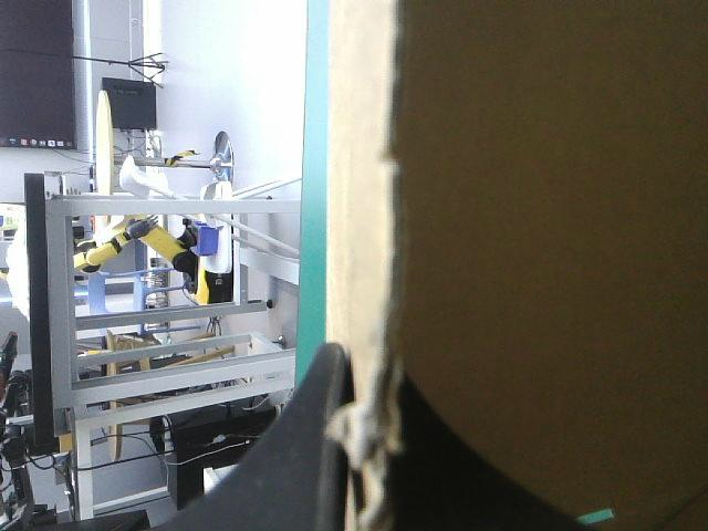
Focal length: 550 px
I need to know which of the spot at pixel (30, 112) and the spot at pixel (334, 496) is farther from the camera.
The spot at pixel (30, 112)

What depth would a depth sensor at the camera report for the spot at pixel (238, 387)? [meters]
About 1.42 m

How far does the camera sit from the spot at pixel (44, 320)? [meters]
About 1.05 m

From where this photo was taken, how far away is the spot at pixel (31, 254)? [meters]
About 1.05 m

